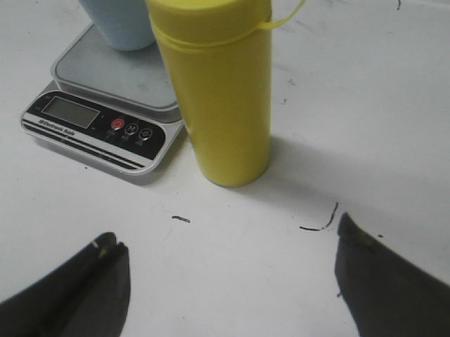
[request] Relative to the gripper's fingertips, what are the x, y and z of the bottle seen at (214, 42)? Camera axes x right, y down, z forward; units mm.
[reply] (-7, -87, 45)
